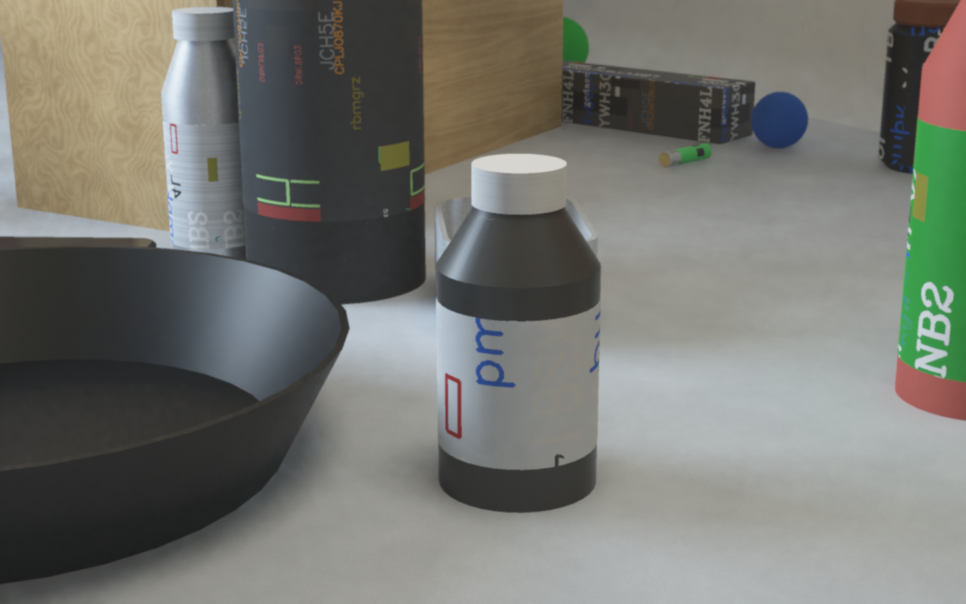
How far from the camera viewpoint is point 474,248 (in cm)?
45.6

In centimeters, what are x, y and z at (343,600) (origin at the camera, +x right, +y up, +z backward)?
(-4.0, -8.4, -41.5)

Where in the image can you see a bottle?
(518, 343)

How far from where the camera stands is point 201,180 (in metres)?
0.712

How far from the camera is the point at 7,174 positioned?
3.153 ft

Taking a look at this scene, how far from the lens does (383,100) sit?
26.21 inches

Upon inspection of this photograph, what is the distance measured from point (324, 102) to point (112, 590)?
11.57 inches

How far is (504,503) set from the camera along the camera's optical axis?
469 mm

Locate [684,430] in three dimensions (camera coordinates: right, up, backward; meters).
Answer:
(0.074, -0.047, -0.536)

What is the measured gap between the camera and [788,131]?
1.019 m

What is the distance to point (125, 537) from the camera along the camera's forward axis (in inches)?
17.04

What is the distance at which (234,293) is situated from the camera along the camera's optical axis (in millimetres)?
587

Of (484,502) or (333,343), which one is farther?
(333,343)

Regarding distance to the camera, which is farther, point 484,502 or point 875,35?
point 875,35

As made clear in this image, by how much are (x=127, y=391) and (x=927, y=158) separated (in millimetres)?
313

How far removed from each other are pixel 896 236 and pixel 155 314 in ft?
1.366

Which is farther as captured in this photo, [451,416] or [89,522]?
[451,416]

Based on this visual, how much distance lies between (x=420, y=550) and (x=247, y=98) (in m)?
0.300
